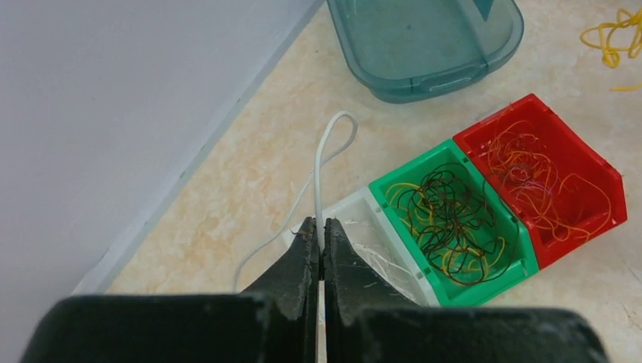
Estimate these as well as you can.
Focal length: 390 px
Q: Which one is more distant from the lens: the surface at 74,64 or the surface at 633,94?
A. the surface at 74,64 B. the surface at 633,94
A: B
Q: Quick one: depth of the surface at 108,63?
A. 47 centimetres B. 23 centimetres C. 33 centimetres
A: A
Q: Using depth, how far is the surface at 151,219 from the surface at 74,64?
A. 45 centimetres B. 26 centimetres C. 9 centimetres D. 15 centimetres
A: B
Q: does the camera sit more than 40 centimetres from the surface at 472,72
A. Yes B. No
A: A
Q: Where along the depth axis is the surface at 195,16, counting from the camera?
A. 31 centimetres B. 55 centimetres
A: B
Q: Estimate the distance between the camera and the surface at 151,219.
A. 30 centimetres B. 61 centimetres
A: B
